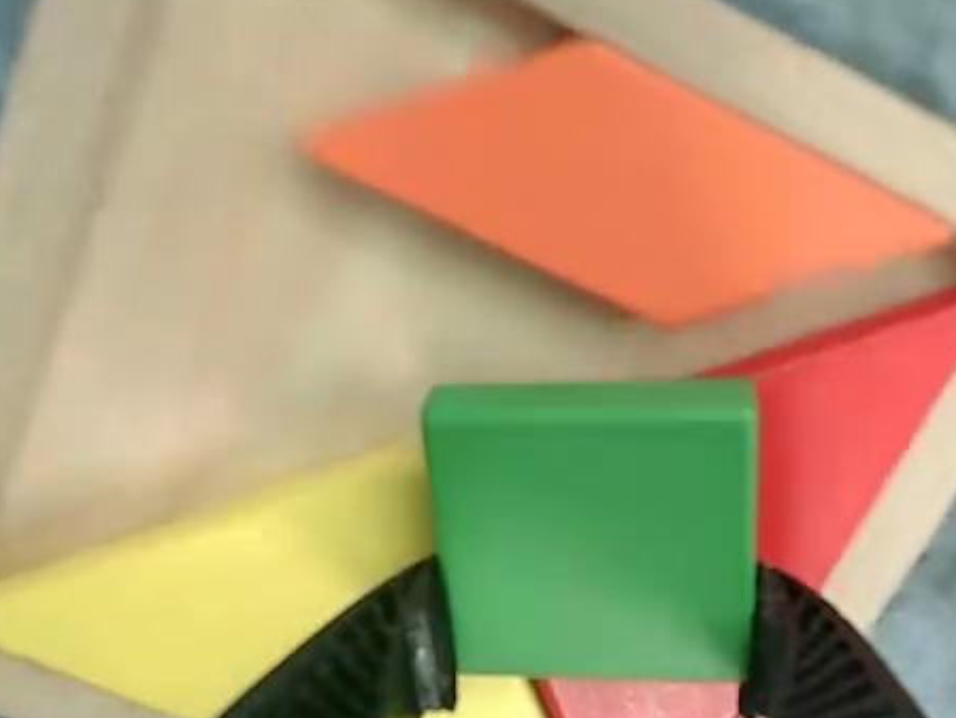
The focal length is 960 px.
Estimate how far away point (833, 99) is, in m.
0.11
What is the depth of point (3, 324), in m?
0.11
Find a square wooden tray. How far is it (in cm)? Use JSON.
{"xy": [45, 331], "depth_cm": 11.9}
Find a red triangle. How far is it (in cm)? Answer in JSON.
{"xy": [856, 405], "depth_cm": 11.5}
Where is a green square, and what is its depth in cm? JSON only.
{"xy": [592, 523], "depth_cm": 10.4}
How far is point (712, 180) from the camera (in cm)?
10.7
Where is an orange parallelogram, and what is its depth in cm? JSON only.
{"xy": [629, 182], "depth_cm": 10.7}
